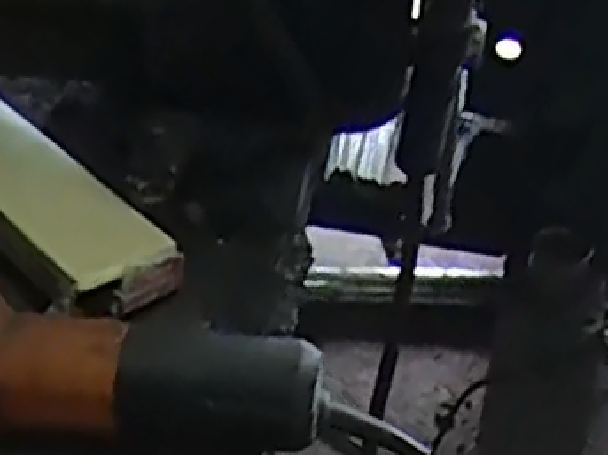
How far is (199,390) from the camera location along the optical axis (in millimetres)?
559

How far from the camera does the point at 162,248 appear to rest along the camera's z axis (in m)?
0.670

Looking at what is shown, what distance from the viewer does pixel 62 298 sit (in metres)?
0.640

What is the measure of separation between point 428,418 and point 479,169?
0.425 m

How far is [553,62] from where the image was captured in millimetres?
1386

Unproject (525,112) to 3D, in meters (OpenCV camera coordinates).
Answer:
(0.309, -0.161, 1.508)

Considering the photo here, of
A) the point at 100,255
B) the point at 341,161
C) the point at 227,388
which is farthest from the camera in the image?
the point at 341,161

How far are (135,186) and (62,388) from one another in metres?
0.178

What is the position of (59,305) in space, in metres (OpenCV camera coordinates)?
(-0.148, 0.047, 0.643)

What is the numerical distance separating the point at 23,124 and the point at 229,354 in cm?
27.6

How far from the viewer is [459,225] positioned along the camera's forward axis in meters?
1.775

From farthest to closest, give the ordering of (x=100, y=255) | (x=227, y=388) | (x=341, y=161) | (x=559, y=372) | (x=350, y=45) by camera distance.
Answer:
(x=559, y=372), (x=341, y=161), (x=350, y=45), (x=100, y=255), (x=227, y=388)

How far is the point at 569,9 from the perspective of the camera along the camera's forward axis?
127.1cm

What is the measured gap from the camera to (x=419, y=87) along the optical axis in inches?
29.54

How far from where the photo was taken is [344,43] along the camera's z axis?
723 millimetres

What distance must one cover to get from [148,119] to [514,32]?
0.765m

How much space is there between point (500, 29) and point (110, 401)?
961mm

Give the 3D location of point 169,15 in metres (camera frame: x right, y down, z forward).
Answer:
(-0.088, -0.140, 0.703)

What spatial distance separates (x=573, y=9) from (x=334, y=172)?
1.528 ft

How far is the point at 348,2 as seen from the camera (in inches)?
27.31

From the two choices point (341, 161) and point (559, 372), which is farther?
point (559, 372)

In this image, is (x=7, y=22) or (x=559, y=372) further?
(x=559, y=372)

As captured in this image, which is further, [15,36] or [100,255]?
[15,36]
